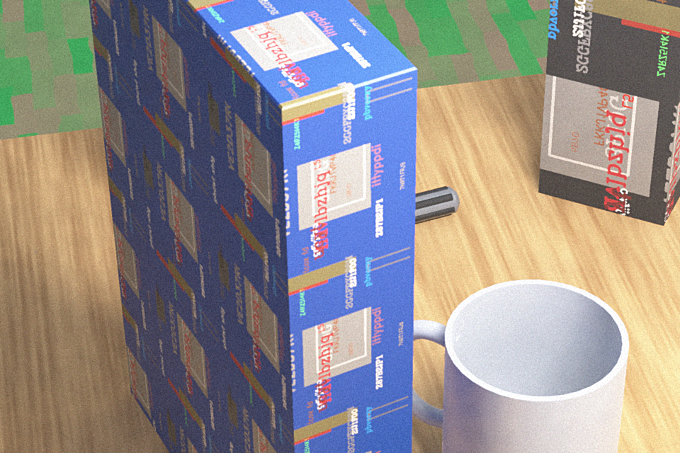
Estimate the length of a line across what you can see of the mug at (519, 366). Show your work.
Real size ≈ 8.8 cm
Opposite edges: (444, 366), (626, 366)
Size in pixels = 626 - 444 = 182 px
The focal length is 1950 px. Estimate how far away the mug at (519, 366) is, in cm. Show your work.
Distance from the camera = focal length * real size / size in pixels = 1950 * 8.8 / 182 = 94.3 cm
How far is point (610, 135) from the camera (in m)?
1.165
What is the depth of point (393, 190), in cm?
78.4
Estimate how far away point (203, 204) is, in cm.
85.5
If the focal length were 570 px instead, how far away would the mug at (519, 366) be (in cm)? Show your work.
Distance from the camera = focal length * real size / size in pixels = 570 * 8.8 / 182 = 27.6 cm
